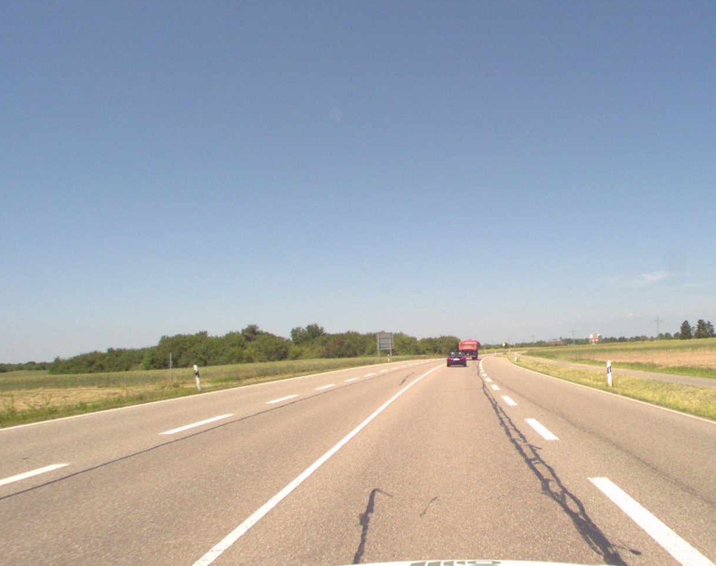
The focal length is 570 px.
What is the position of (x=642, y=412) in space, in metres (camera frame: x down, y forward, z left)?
(2.98, 12.34, -6.74)

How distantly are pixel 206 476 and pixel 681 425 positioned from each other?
28.3 feet

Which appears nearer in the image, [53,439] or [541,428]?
[541,428]

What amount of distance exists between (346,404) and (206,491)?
9961 mm

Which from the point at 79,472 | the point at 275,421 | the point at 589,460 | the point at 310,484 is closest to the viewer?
the point at 310,484

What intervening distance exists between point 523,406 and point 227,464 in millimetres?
8991

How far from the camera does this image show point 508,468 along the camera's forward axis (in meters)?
6.84

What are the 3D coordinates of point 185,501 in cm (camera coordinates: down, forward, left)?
(223, 601, 174)

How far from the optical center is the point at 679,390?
60.0ft

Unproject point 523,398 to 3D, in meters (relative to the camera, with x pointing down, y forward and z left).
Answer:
(3.47, 16.59, -5.12)

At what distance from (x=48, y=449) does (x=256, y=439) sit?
10.5ft

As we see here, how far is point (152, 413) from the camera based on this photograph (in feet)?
49.8

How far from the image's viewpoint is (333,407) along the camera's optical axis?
51.1ft

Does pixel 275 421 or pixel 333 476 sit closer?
pixel 333 476

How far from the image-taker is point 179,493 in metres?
6.41

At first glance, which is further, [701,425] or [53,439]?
[53,439]

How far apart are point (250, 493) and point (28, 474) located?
3444 mm

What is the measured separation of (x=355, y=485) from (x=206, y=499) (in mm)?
1574

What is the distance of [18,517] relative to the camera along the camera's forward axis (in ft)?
18.9

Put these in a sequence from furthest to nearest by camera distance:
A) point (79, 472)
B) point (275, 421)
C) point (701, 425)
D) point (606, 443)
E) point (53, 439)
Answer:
point (275, 421)
point (53, 439)
point (701, 425)
point (606, 443)
point (79, 472)

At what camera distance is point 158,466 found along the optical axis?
26.2 feet

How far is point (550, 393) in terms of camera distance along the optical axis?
61.1 feet

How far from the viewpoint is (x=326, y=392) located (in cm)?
2111
